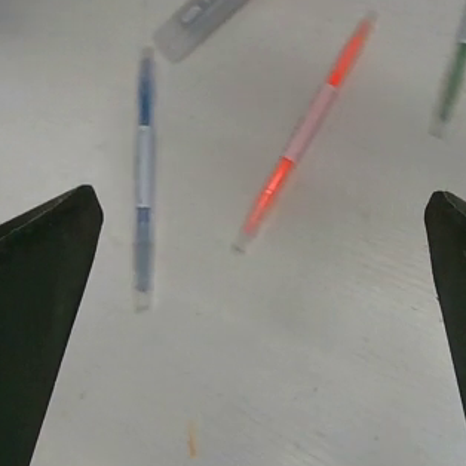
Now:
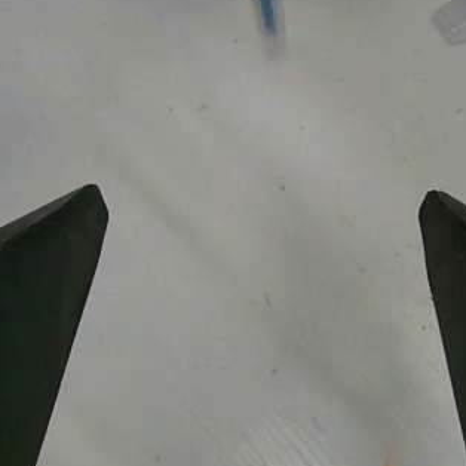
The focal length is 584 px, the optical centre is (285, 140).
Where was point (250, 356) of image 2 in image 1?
[59, 388]
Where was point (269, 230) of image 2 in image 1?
hidden
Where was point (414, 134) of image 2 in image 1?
[158, 149]
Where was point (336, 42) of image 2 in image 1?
[79, 88]
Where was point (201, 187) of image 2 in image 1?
out of view
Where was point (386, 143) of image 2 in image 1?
[137, 164]
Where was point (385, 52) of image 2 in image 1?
[122, 85]
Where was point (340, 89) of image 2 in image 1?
[90, 129]
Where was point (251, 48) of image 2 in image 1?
[8, 114]
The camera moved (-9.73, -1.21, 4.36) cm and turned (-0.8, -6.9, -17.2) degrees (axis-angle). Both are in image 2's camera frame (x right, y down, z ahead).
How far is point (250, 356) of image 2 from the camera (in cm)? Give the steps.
Same point in image 1: (59, 388)
Lens distortion: small
Without the rotation = (59, 388) rotated by (0.8, 6.9, 17.2) degrees = (79, 304)
Parallax in x = 79 - 250 = -171 px
Pixels from centre = 79 - 285 = -206 px
Depth = (focal length · move right - pixels from centre · move ahead) / parallax = (584 · (-9.73) - (-206) · 4.36) / (-171) = (-5682.32 - (-898.16)) / (-171) = -4784.16 / (-171) = 28.0 cm
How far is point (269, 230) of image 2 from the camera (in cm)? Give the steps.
Same point in image 1: hidden, so can't triangulate
Depth ≈ 29.5 cm
